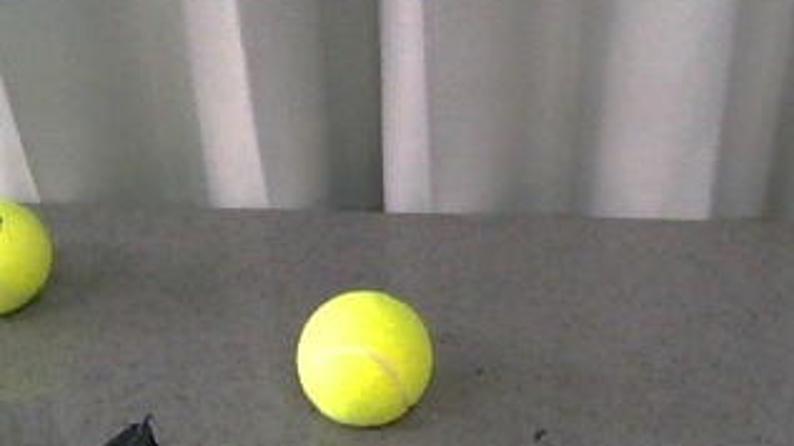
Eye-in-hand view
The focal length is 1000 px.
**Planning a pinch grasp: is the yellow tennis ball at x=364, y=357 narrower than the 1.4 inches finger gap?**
No

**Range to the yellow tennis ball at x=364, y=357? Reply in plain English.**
Estimated at 18.9 inches.

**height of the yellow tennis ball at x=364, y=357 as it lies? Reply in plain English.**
It stands 2.5 inches high.

